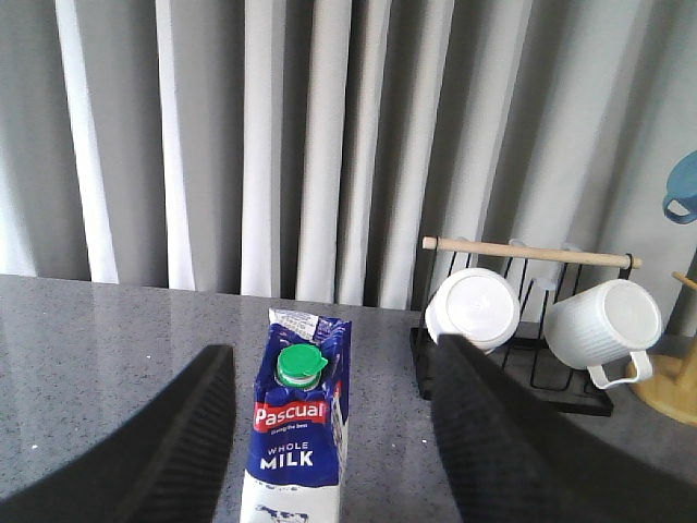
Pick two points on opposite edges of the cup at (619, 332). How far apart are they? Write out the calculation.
Physical size: about 11.5 cm
Opposite edges: (559, 358), (660, 316)
Size in pixels = sqrt((660 - 559)^2 + (358 - 316)^2) = 109 px
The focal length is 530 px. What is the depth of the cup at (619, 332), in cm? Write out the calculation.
Depth = focal length * physical size / size in pixels = 530 * 11.5 / 109 = 55.9 cm
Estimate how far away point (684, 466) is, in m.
0.569
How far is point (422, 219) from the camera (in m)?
0.767
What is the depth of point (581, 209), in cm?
73.7
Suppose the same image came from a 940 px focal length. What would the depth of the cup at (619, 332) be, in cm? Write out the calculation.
Depth = focal length * physical size / size in pixels = 940 * 11.5 / 109 = 99.2 cm
